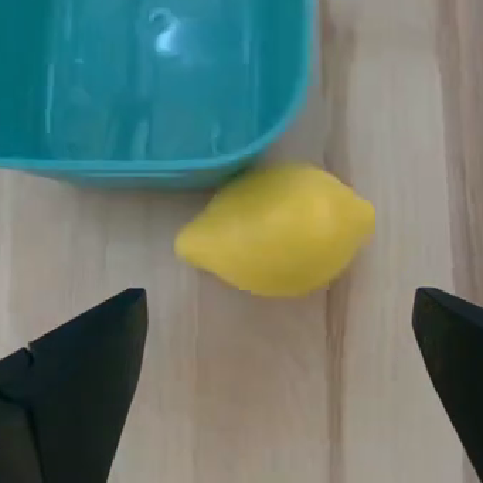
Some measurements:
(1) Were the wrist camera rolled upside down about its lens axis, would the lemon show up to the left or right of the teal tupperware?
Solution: left
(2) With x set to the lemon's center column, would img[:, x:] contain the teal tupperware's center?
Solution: no
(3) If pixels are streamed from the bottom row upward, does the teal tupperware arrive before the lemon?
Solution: no
